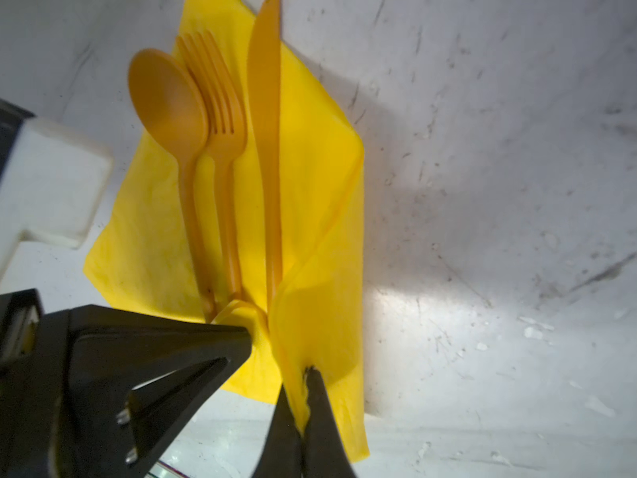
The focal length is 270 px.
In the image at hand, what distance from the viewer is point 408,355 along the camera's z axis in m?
0.132

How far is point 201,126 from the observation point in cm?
12.1

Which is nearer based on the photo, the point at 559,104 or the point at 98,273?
the point at 559,104

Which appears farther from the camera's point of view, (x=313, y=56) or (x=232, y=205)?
(x=232, y=205)

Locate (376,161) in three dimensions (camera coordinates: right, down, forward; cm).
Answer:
(2.3, -2.9, 10.9)

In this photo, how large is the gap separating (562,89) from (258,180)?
11.3 cm

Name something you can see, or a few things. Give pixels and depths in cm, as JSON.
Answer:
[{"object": "spoon", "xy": [166, 98], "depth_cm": 11.8}, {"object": "fork", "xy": [220, 120], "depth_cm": 12.1}, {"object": "knife", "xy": [268, 124], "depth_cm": 11.6}]

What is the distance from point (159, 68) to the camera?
112 mm

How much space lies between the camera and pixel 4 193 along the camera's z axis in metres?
0.061

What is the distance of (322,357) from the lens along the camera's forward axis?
98 millimetres

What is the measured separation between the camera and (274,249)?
13.4 centimetres

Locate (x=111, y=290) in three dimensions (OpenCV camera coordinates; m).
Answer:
(-0.153, 0.036, 0.188)

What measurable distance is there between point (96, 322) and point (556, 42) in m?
0.184

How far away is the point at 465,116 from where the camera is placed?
0.096 meters

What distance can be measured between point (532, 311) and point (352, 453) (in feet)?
0.319

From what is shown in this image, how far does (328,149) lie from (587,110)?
8.1cm

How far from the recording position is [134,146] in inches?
5.79

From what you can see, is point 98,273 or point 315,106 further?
point 98,273
